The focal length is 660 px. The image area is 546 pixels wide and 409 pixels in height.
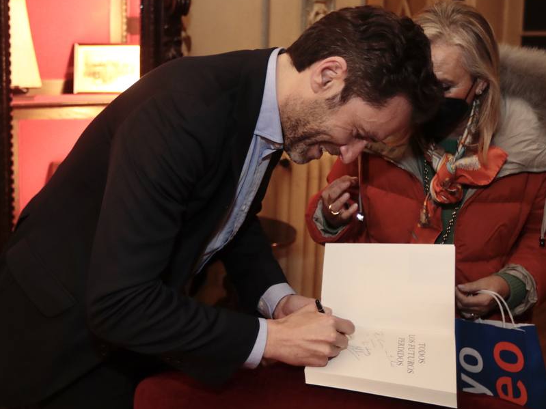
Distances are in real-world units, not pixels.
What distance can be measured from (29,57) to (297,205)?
1468 millimetres

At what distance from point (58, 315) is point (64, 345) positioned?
59 millimetres

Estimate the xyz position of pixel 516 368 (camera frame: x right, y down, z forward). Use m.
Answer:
(0.46, 0.31, 1.24)

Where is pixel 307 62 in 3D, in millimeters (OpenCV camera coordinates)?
(64, -265, 1215)

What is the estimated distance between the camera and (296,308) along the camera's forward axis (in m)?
1.40

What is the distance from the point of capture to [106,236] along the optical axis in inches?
41.9

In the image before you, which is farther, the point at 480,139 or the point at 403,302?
the point at 480,139

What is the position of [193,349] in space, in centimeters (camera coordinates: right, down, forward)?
(-13, 23, 109)

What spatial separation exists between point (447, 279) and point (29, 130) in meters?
1.68

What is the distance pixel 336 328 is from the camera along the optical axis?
3.83ft

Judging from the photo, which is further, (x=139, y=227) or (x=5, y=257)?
(x=5, y=257)

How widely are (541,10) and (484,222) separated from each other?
14.5 feet

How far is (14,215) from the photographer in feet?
7.69

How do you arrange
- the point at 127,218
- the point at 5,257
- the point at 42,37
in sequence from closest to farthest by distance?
the point at 127,218, the point at 5,257, the point at 42,37

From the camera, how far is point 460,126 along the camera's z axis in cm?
159

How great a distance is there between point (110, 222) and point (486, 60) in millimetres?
947

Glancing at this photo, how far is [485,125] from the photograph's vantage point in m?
1.54

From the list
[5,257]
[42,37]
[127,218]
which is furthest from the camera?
[42,37]

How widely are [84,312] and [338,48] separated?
2.26 ft

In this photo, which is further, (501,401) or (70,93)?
(70,93)

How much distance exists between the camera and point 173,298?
1.10 m

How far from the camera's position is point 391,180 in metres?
1.65

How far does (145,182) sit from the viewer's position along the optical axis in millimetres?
1048
